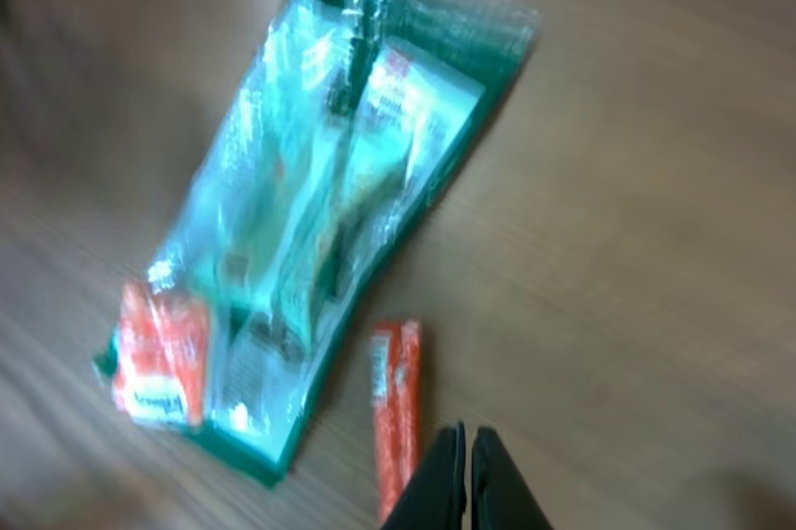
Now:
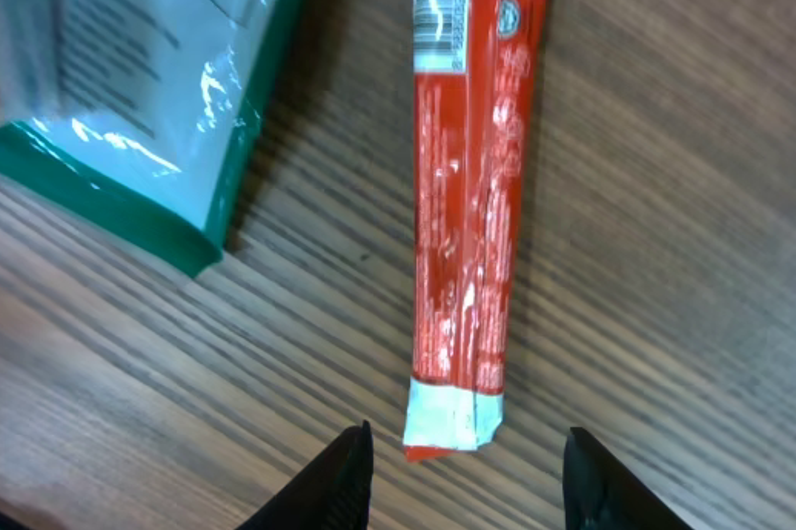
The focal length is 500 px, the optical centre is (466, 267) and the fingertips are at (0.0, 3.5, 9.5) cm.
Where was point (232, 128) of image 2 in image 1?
[296, 417]
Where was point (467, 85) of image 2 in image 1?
[389, 409]
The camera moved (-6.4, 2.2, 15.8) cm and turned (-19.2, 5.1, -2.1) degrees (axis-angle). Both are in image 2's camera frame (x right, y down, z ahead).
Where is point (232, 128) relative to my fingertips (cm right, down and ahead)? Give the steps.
Match in image 1: (296, 417)
Lens distortion: small
Without the rotation = (296, 417) rotated by (19.2, -5.1, 2.1) degrees = (250, 240)
Shift in y = 240 - 128 = 112 px
Pixels from centre = 240 - 267 = -27 px
Depth = (focal length * move down - pixels from centre * move ahead) / shift = (500 * 2.2 - (-27) * 15.8) / 112 = (1100 - (-426.6)) / 112 = 1526.6 / 112 = 13.6 cm
Right of the camera = (x - centre x) * depth / focal length = (232 - 466) * 13.6 / 500 = -6.4 cm
Down from the camera = (y - centre y) * depth / focal length = (128 - 267) * 13.6 / 500 = -3.8 cm
From the fingertips = (right, down, depth) - fingertips = (-6.4, -3.8, 13.6) - (0.0, 3.5, 9.5) = (-6.4, -7.3, 4.1) cm
Would the fingertips close on that exact spot? no
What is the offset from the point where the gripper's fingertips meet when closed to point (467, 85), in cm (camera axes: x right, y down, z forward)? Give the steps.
Match in image 1: (389, 409)
Lens distortion: small
Without the rotation = (389, 409) rotated by (19.2, -5.1, 2.1) degrees = (344, 235)
Shift in y = 235 - 85 = 150 px
Pixels from centre = 235 - 267 = -32 px
Depth = (focal length * move down - pixels from centre * move ahead) / shift = (500 * 2.2 - (-32) * 15.8) / 150 = (1100 - (-505.6)) / 150 = 1605.6 / 150 = 10.7 cm
Right of the camera = (x - centre x) * depth / focal length = (467 - 466) * 10.7 / 500 = 0.0 cm
Down from the camera = (y - centre y) * depth / focal length = (85 - 267) * 10.7 / 500 = -3.9 cm
From the fingertips = (right, down, depth) - fingertips = (0.0, -3.9, 10.7) - (0.0, 3.5, 9.5) = (0.0, -7.4, 1.2) cm
Would the fingertips close on that exact spot? no
